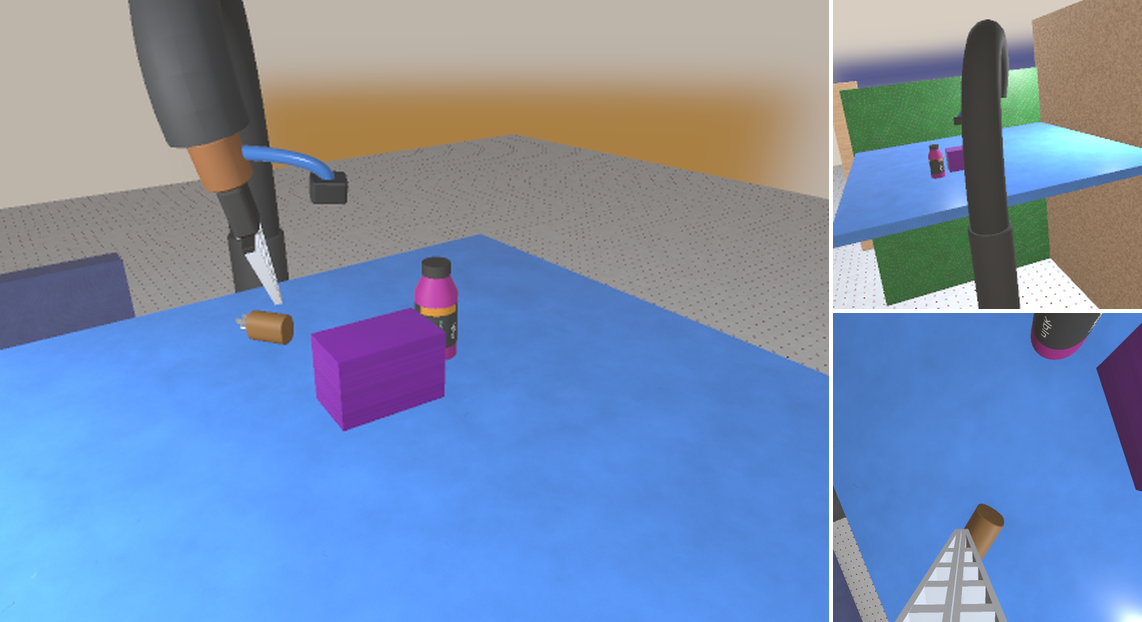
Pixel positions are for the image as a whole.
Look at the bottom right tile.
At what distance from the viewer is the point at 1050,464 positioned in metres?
0.16

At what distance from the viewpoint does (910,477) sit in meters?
0.18

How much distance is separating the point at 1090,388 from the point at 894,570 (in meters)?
0.28

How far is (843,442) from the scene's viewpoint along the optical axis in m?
0.19

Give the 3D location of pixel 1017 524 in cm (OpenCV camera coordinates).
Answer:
(2.9, 5.6, 17.0)

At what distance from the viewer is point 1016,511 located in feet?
0.56

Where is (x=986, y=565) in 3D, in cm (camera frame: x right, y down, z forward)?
(-0.2, 10.1, 17.8)

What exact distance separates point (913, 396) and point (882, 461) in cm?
7.9

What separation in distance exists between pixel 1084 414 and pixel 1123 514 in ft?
0.31

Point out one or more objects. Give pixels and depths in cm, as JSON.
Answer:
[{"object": "plug", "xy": [984, 527], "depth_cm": 13.9}]

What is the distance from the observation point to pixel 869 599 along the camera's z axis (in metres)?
1.25

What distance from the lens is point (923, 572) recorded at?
18.9 centimetres

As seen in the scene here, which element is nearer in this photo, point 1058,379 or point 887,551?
point 1058,379

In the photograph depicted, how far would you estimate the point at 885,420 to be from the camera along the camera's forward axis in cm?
18.0

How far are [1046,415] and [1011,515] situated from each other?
100 mm

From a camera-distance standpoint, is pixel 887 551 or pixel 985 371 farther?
pixel 887 551

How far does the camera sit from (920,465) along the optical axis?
0.18m
